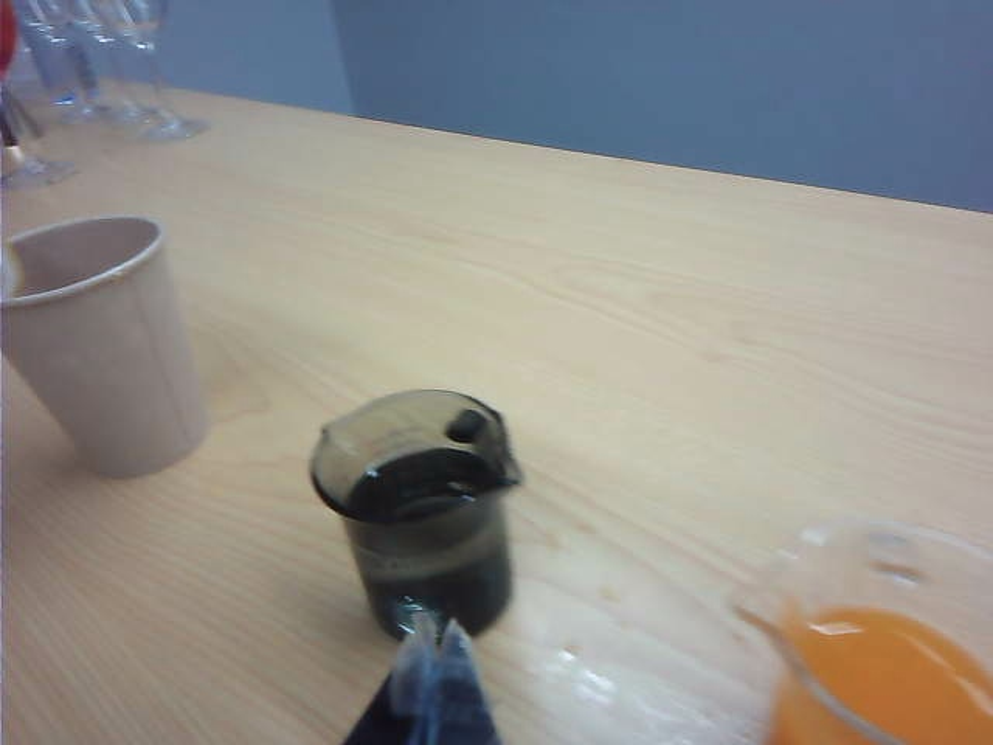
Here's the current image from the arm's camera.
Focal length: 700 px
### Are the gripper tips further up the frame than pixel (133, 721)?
yes

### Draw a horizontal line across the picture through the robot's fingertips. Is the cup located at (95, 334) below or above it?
above

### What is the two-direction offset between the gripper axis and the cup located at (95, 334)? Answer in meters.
0.145m to the left / 0.043m down

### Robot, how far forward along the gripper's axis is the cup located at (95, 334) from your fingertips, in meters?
0.164m

